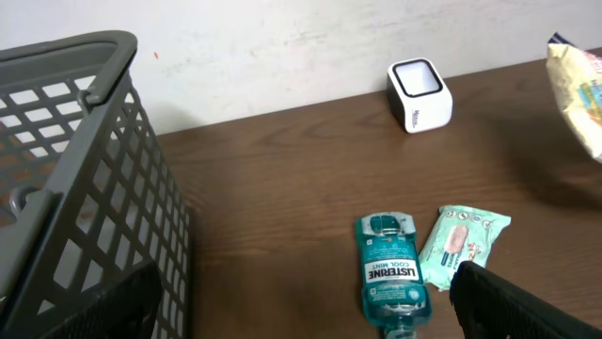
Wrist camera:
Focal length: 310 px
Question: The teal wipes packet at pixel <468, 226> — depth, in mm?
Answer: 372 millimetres

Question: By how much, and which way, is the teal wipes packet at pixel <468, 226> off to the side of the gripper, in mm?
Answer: right 203 millimetres

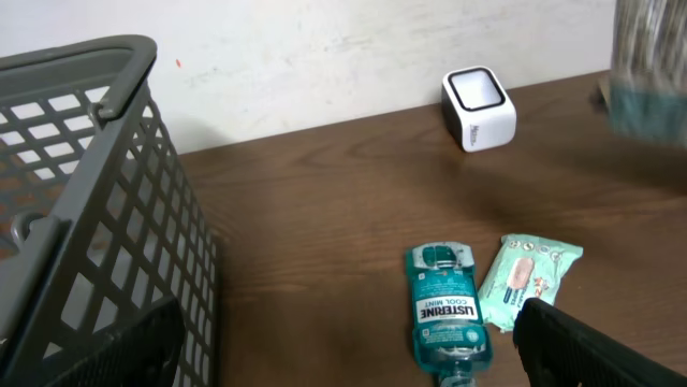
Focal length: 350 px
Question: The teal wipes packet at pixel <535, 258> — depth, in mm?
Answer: 372 millimetres

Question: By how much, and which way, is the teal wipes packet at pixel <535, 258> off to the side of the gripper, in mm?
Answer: right 203 millimetres

